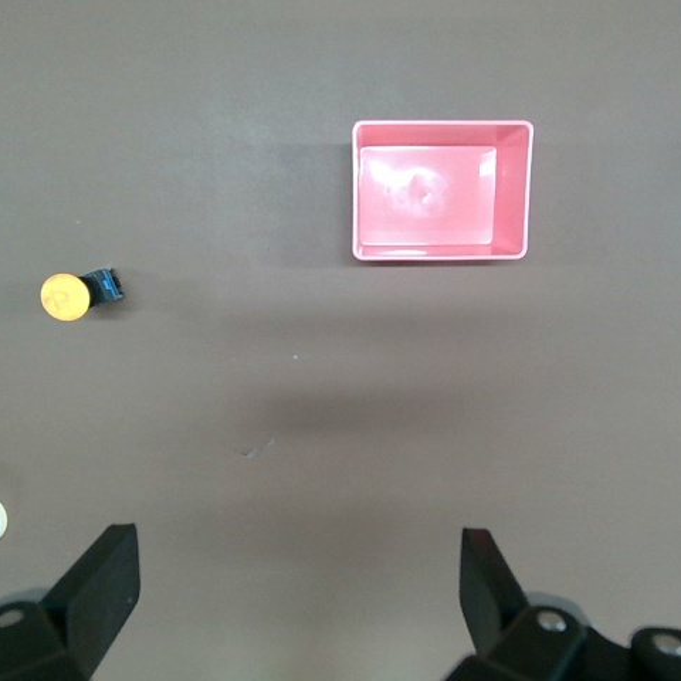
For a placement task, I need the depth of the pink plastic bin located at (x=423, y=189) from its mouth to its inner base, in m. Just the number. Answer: 0.07
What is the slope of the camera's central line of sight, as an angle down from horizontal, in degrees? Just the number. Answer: 79
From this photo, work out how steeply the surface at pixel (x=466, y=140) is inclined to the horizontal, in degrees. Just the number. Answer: 82
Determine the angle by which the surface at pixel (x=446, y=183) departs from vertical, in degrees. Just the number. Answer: 89
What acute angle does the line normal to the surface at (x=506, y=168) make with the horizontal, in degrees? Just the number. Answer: 6
